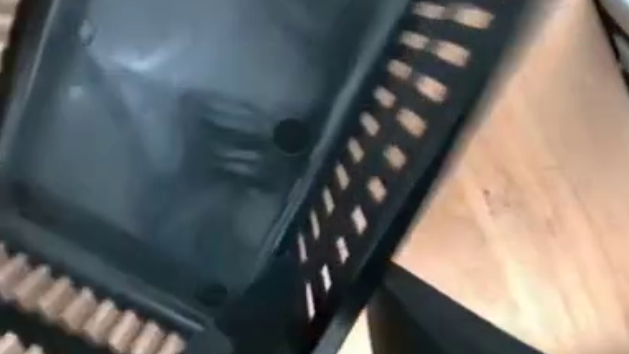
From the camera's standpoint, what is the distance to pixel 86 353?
140mm

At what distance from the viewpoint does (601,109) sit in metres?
0.140

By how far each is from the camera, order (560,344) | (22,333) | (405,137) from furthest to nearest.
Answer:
(560,344) > (22,333) > (405,137)

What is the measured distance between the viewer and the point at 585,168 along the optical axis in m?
0.144

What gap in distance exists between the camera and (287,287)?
0.088 meters

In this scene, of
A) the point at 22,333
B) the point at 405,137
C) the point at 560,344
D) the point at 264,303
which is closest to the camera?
the point at 264,303

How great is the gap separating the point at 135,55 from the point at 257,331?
103 millimetres

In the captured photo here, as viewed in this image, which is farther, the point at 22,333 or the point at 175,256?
the point at 175,256

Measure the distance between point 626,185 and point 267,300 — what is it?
4.33 inches

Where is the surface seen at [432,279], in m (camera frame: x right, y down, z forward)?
(0.033, 0.029, 0.155)

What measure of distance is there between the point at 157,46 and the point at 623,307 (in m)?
0.148

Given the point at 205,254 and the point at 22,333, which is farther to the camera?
the point at 205,254

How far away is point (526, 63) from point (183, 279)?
0.374 feet

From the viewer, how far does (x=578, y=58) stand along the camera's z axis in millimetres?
137

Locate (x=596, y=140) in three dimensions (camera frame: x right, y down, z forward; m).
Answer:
(0.073, -0.009, 0.142)

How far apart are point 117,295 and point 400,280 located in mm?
104

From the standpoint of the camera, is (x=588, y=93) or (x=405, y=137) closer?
(x=405, y=137)

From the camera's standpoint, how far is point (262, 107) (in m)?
0.146

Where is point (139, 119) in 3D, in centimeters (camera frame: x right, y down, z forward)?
(-5.1, -1.7, 15.2)

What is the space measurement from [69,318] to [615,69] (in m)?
0.159

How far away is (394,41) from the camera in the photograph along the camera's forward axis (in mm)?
137

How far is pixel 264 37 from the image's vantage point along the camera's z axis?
5.60 inches

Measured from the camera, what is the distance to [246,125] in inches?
5.84
